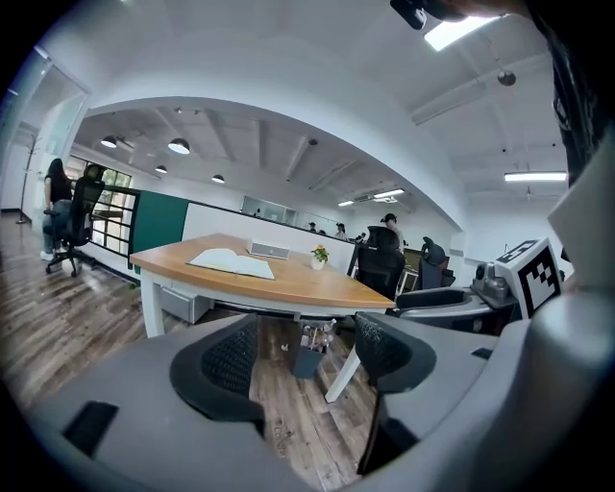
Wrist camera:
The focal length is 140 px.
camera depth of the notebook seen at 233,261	54 cm
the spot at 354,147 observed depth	160 cm
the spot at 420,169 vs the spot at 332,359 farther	the spot at 420,169
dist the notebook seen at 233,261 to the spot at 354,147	191 cm
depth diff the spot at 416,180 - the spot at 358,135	41 cm
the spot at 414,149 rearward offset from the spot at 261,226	56 cm
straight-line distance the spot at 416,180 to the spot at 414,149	57 cm
